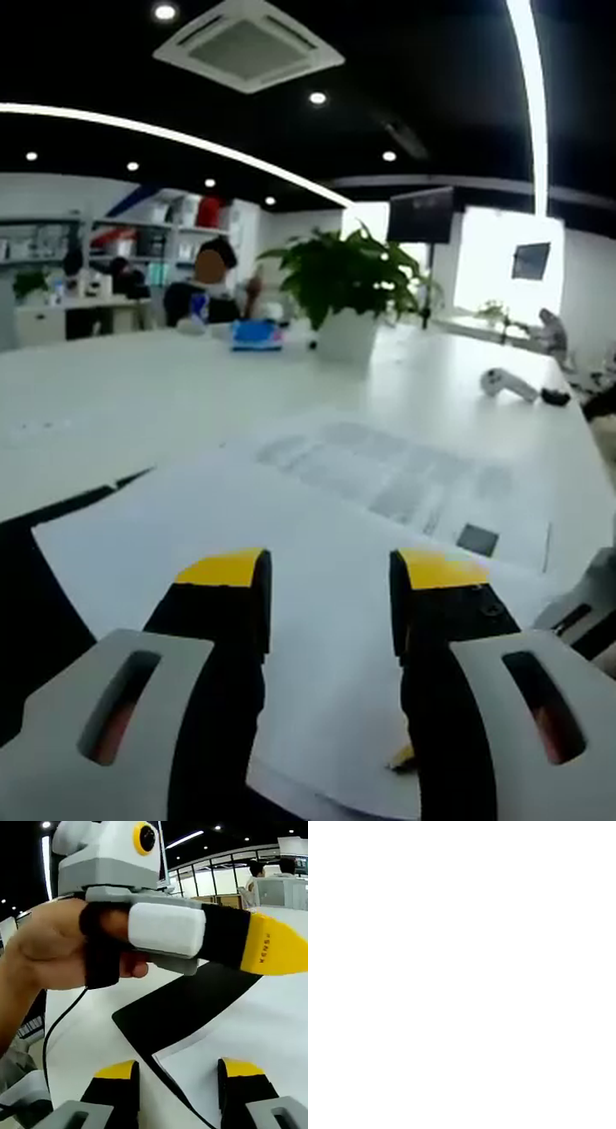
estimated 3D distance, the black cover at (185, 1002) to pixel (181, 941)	13.9 cm
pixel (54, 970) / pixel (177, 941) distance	9.9 cm
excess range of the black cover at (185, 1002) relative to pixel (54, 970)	8.1 cm
